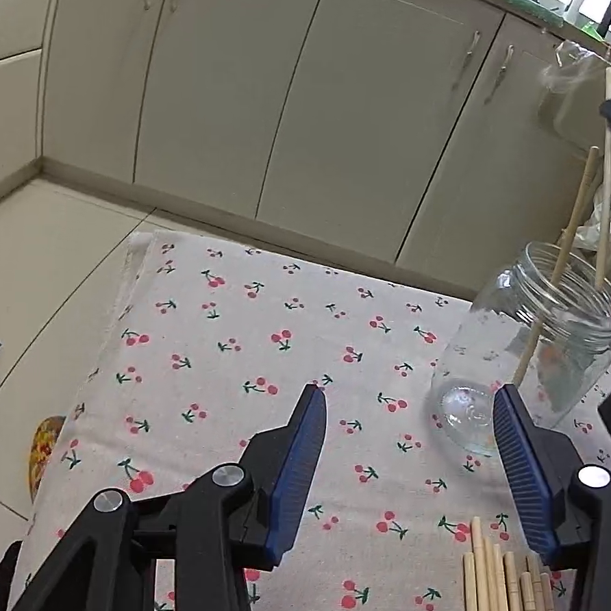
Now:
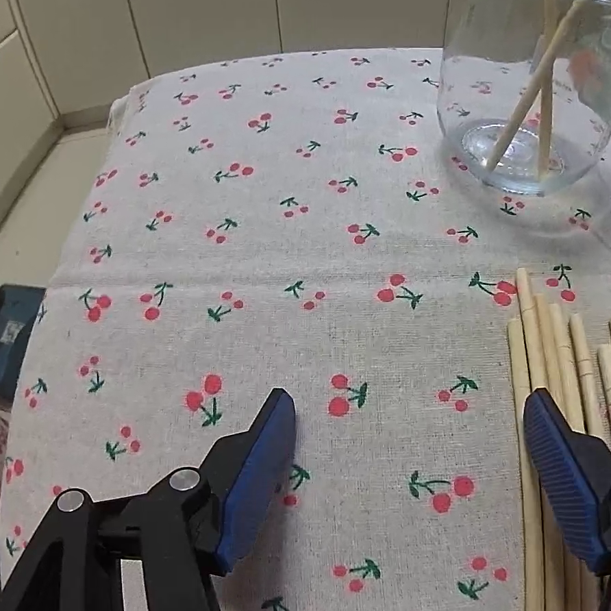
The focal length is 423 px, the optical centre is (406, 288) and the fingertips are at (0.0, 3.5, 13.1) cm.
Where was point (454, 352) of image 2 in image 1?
[426, 573]
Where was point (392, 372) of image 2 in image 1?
[385, 582]
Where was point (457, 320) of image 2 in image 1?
[429, 550]
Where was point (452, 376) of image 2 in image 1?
[424, 588]
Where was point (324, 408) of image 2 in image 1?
[338, 602]
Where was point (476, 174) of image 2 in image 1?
[448, 433]
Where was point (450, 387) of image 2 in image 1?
[423, 595]
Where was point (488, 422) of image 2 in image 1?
out of view
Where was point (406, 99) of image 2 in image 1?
[400, 348]
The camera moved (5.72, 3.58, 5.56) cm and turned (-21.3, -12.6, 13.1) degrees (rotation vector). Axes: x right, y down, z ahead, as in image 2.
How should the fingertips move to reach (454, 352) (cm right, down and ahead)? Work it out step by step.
Same point in image 1: (426, 573)
Lens distortion: too large to triangulate
Depth by eye ≈ 14.2 cm
Right of the camera = (x − centre x) × depth / focal length = (454 − 406) × 14.2 / 423 = 1.6 cm
Down from the camera = (y − centre y) × depth / focal length = (352 − 288) × 14.2 / 423 = 2.1 cm
Offset = (right, down, depth) − fingertips = (1.6, 2.1, 14.2) − (0.0, 3.5, 13.1) = (1.6, -1.4, 1.1) cm
Is that point where the fingertips would close? maybe
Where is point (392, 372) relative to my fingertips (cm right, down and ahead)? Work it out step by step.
Same point in image 1: (385, 582)
Lens distortion: large, but it mostly cancels out here
Without the rotation = (385, 582) rotated by (21.3, 12.6, -13.1) degrees = (517, 382)
Disparity in x = 517 − 392 = 125 px
Pixels from centre = 517 − 406 = 111 px
Depth = (focal length × move right − pixels from centre × move ahead) / disparity = (423 × 5.72 − 111 × 5.56) / 125 = (2419.56 − 617.16) / 125 = 1802.4 / 125 = 14.4 cm
Right of the camera = (x − centre x) × depth / focal length = (392 − 406) × 14.4 / 423 = -0.5 cm
Down from the camera = (y − centre y) × depth / focal length = (372 − 288) × 14.4 / 423 = 2.9 cm
Offset = (right, down, depth) − fingertips = (-0.5, 2.9, 14.4) − (0.0, 3.5, 13.1) = (-0.5, -0.6, 1.3) cm
Is that point where the fingertips would close? maybe
